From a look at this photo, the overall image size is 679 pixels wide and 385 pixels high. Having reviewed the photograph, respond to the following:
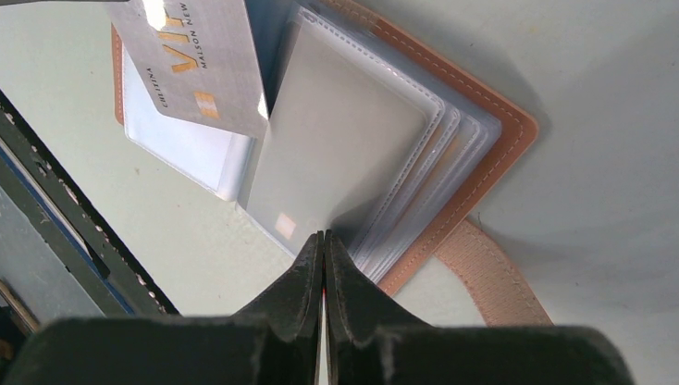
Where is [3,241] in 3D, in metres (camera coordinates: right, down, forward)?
(-0.414, 0.060, 0.473)

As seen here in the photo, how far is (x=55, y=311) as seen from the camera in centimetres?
49.4

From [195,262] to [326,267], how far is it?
0.17 meters

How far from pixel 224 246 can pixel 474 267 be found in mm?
142

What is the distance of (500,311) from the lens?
5.70 inches

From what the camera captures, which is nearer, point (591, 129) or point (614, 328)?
point (591, 129)

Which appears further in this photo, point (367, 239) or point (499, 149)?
point (367, 239)

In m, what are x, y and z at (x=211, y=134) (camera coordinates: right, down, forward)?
(-0.052, -0.023, 0.159)

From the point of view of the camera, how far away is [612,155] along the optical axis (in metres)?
0.11

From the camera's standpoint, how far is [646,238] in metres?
0.11

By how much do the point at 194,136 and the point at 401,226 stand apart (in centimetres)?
9.3

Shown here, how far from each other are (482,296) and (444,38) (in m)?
0.09

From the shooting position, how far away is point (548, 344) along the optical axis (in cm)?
3.2

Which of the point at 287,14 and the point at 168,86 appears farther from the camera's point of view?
the point at 168,86

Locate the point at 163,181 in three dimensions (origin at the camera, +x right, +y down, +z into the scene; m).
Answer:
(-0.104, -0.006, 0.231)

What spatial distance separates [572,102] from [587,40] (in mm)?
16

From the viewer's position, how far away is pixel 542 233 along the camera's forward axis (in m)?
0.13

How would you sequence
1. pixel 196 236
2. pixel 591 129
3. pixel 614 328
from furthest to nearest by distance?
1. pixel 196 236
2. pixel 614 328
3. pixel 591 129

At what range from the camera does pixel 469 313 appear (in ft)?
0.52

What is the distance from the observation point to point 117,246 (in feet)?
1.01

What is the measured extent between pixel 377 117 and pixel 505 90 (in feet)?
0.12

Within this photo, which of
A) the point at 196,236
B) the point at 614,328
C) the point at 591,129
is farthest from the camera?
the point at 196,236

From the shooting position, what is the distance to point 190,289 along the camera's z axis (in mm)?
276
